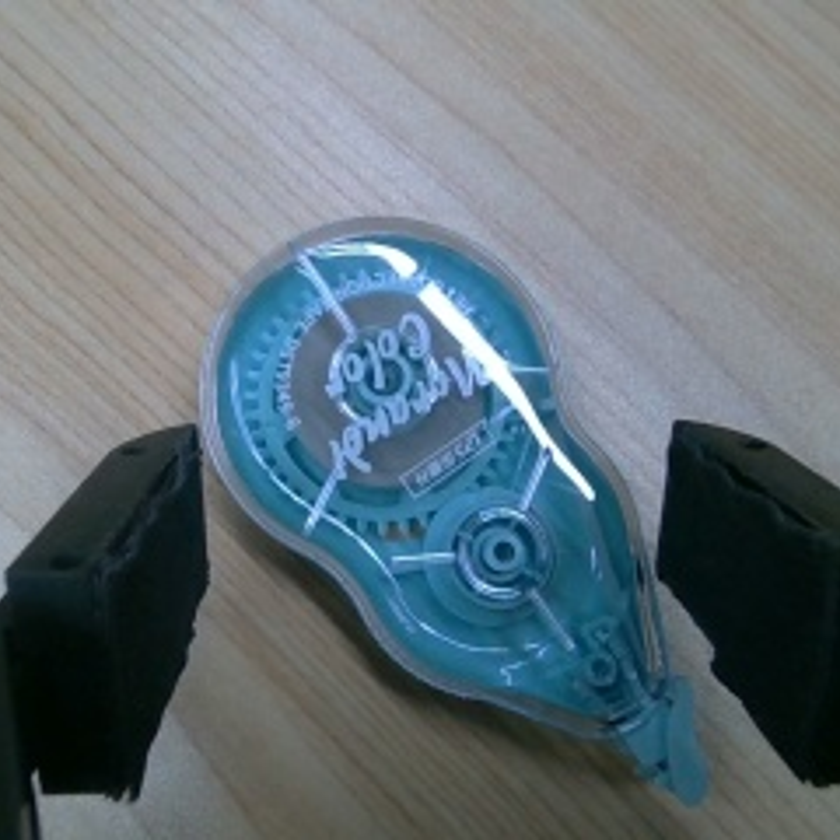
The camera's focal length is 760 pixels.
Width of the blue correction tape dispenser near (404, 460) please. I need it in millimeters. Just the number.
41

